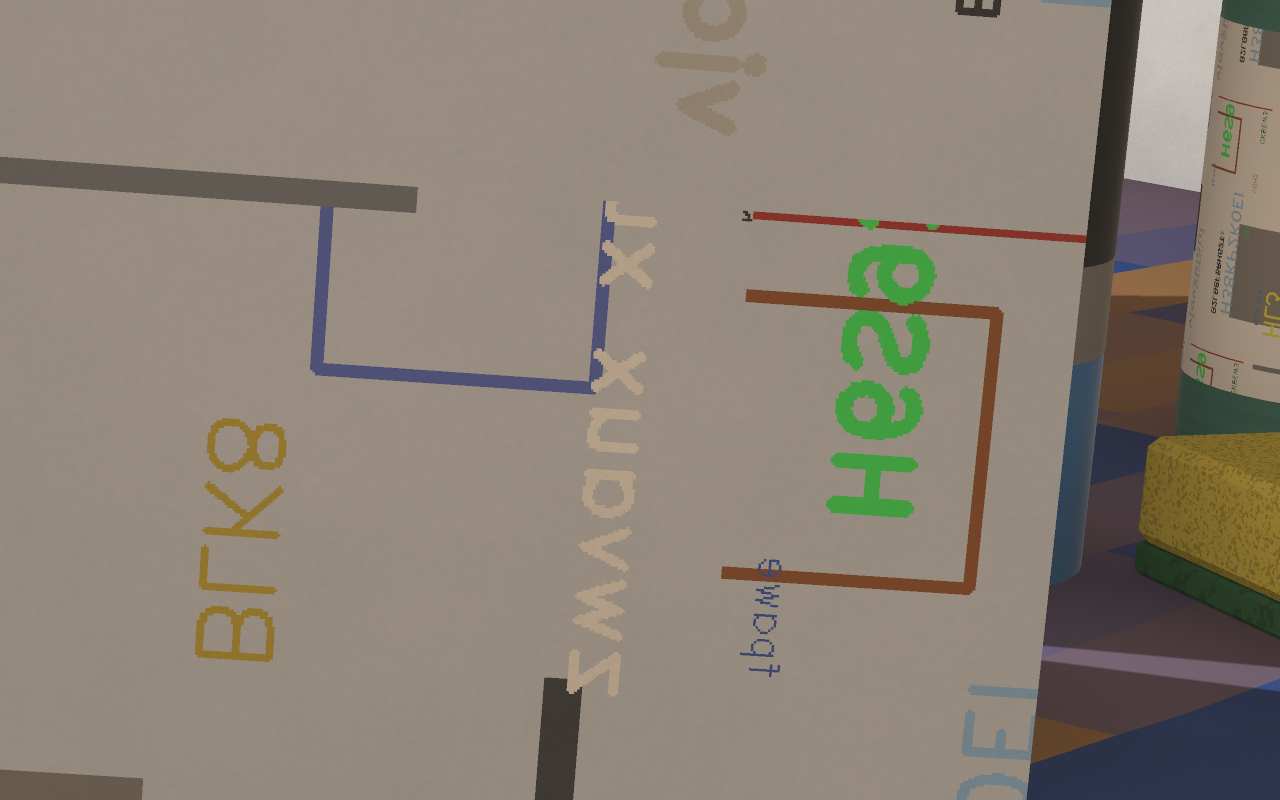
The point at (373, 415) lies at roughly 15.2 in from the camera.
The z-distance from the camera to the point at (290, 608) is 15.3 in.
Between the point at (1083, 297) and the point at (1022, 674), the greater distance from the camera belongs to the point at (1083, 297).
The distance between the lens and the point at (70, 204) is 15.0 in.
The camera sees the point at (25, 316) at a depth of 15.0 in.
The depth of the point at (937, 611) is 15.5 in.
